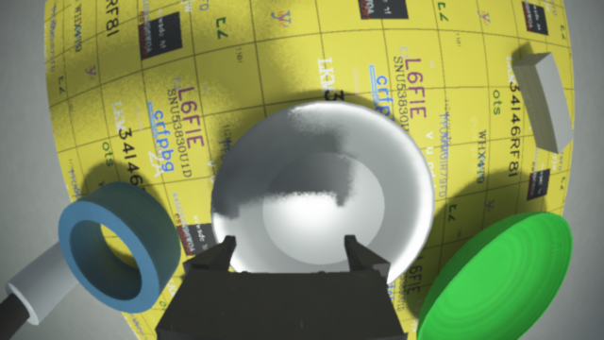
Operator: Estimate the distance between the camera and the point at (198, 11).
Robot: 163 mm.
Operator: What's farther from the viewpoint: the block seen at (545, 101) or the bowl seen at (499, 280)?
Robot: The bowl.
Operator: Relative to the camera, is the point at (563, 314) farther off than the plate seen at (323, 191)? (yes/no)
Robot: Yes.
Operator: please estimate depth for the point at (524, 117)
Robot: 186 mm.
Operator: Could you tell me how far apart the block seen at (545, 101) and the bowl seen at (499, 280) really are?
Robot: 198 mm.
